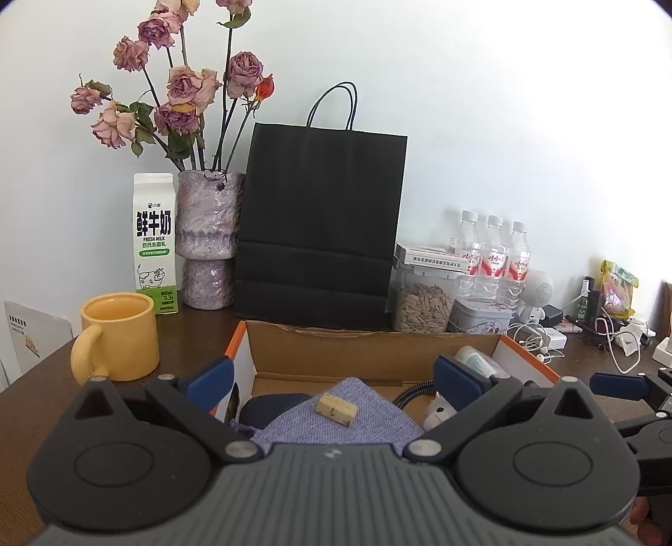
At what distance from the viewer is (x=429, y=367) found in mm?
368

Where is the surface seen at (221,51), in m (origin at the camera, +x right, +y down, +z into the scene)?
(-0.236, -0.480, 0.497)

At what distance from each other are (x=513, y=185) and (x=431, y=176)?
19.6 cm

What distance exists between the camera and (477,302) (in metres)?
0.55

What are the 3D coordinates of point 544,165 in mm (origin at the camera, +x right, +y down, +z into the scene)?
(483, -264, 565)

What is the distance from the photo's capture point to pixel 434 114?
21.36 inches

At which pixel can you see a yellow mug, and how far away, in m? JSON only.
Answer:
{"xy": [118, 336], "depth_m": 0.268}

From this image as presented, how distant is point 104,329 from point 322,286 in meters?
0.34

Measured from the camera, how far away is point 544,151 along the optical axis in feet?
1.83

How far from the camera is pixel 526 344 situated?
50.6 centimetres

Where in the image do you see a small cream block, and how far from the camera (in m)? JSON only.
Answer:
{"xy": [337, 409], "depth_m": 0.231}

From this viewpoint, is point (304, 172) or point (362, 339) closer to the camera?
point (362, 339)

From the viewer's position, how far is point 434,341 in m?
0.36

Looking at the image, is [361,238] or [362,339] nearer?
[362,339]

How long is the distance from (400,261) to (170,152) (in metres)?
0.42

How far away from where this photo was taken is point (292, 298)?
51.5 cm

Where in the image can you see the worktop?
[38,378]

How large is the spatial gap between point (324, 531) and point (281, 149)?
50.4 cm

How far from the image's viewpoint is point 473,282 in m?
0.58

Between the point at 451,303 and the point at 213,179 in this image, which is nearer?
the point at 213,179
